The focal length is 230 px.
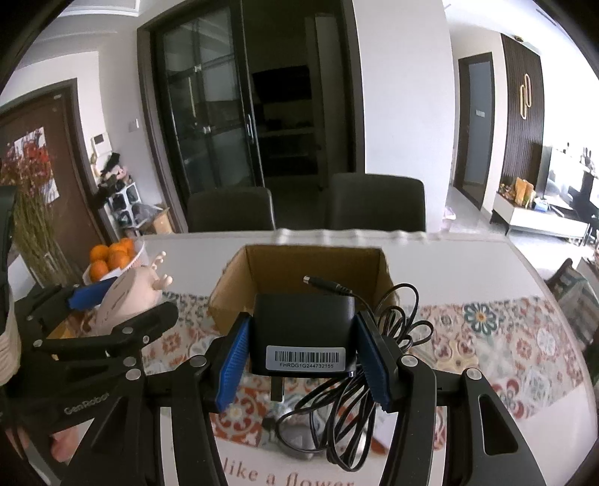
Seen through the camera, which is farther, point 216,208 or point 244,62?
point 244,62

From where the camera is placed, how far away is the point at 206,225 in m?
0.82

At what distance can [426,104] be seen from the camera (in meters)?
1.02

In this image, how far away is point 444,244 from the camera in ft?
1.94

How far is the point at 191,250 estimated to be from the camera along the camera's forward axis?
2.263 ft

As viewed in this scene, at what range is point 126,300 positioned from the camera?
11.6 centimetres

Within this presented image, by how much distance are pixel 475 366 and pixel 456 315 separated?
126mm

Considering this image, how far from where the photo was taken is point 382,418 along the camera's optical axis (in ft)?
0.83

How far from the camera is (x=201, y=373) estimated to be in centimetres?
6.6

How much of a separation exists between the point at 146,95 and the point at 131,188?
0.82m

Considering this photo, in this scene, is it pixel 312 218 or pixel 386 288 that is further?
pixel 312 218

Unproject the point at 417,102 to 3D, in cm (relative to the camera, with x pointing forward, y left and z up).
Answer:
(102.8, -69.3, 93.4)

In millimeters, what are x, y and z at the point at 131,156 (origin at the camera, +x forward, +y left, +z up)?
(1447, 1483, 879)

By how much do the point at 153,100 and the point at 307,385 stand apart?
6.691ft

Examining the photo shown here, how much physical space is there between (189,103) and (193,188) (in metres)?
0.73

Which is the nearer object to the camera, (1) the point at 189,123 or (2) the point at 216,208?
(2) the point at 216,208

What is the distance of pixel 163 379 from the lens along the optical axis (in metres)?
0.06
